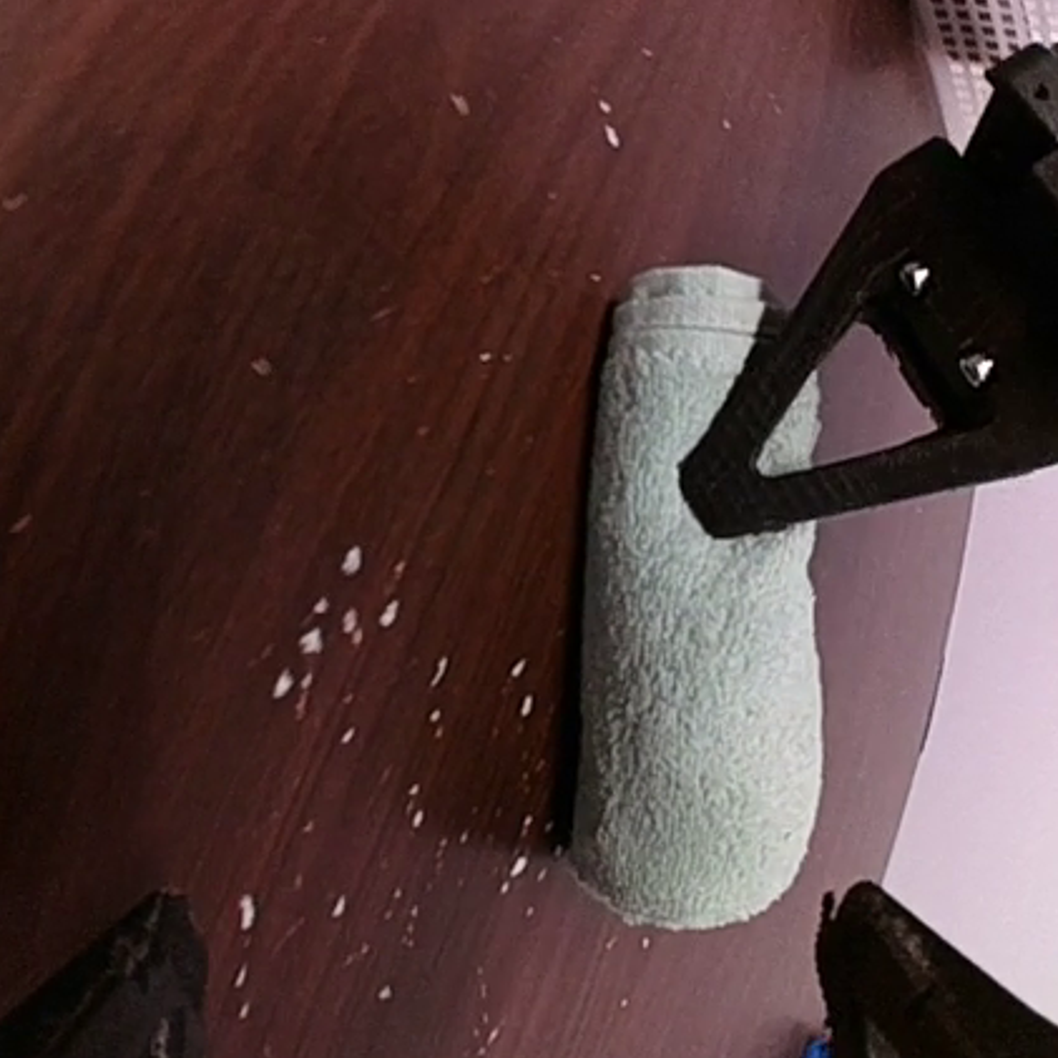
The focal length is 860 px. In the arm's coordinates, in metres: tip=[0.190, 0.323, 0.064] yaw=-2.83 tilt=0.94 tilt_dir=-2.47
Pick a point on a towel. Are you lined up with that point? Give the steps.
Towel: pixel (699, 657)
Spot straight below the gripper: (252, 812)
Error right in the picture ≈ 0.082 m
Error up in the picture ≈ 0.011 m
Picture right, in the arm's axes = (cos(yaw), sin(yaw)) = (cos(-2.83), sin(-2.83)) = (-0.952, -0.307)
Picture up, in the arm's axes = (-sin(yaw), cos(yaw)) = (0.307, -0.952)
Move = error right × picture right + error up × picture up = 0.082 × (-0.952, -0.307) + 0.011 × (0.307, -0.952) = (-0.075, -0.036) m
Goal = tip + move = (0.190, 0.323) + (-0.075, -0.036) = (0.115, 0.287) m
Length of the move = √((-0.075)² + (-0.036)²) = 0.083 m
Lined up (within 0.02 m)? 0.083 ≥ 0.02, so no
